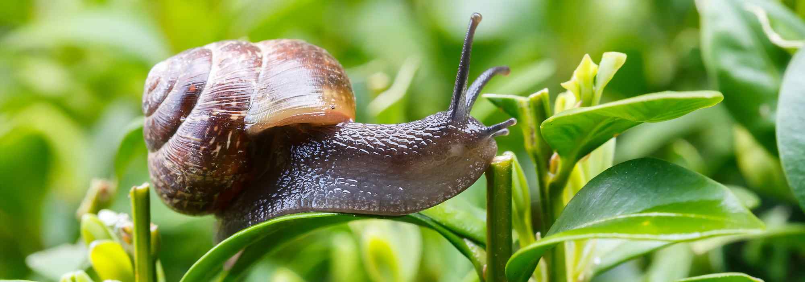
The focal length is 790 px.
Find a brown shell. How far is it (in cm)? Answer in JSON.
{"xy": [232, 112], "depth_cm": 8.2}
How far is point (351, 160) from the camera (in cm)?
8.4
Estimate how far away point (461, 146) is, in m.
0.081
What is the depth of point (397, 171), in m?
0.082
